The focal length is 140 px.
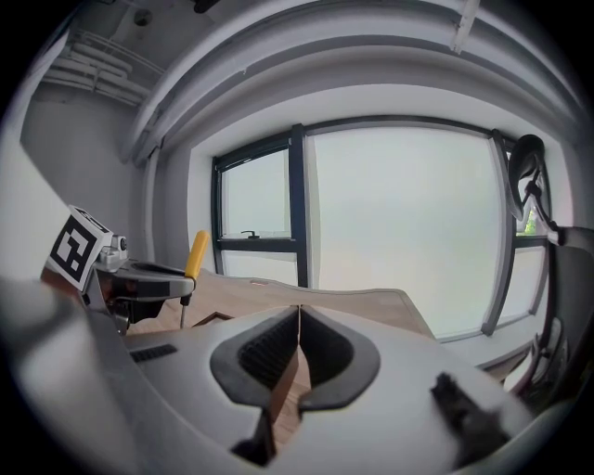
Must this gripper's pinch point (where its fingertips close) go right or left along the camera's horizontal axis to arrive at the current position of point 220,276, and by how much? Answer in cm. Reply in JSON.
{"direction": "left", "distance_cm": 49.4}

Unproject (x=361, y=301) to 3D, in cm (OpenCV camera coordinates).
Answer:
(23.0, 24.2, 46.8)

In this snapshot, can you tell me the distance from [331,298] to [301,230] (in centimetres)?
52.7

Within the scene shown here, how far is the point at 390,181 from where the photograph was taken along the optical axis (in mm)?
806

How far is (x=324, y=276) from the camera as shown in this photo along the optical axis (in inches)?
40.22

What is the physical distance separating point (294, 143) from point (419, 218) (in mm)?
1015

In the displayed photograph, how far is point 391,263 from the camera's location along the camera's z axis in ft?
2.772

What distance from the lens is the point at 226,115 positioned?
0.812m

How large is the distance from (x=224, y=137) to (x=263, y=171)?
17.76 inches

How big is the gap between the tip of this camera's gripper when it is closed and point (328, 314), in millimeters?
31

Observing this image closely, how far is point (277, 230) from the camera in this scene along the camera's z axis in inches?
44.27

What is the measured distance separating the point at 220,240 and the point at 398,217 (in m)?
1.519

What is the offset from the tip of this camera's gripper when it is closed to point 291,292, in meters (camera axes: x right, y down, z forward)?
(-0.026, 0.193, 0.481)

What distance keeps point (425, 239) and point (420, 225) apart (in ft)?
0.328

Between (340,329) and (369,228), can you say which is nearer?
(340,329)

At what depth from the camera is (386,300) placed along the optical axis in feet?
1.474

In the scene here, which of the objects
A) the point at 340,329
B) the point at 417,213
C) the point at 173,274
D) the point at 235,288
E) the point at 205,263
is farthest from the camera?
the point at 205,263

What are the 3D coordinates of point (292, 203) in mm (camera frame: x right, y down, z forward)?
(-46, -229, 953)

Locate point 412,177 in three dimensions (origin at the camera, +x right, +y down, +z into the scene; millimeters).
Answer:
(757, -396, 747)

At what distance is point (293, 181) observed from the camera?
0.937 metres

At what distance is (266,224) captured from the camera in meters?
1.154

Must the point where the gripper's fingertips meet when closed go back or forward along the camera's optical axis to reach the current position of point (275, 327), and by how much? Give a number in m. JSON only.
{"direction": "back", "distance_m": 0.034}

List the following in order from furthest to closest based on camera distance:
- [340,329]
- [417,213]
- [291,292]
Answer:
[417,213] > [291,292] > [340,329]

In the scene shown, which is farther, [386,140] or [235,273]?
[235,273]

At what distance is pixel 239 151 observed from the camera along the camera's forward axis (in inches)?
44.65

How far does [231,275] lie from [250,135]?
4.290 ft

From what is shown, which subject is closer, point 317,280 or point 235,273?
point 317,280
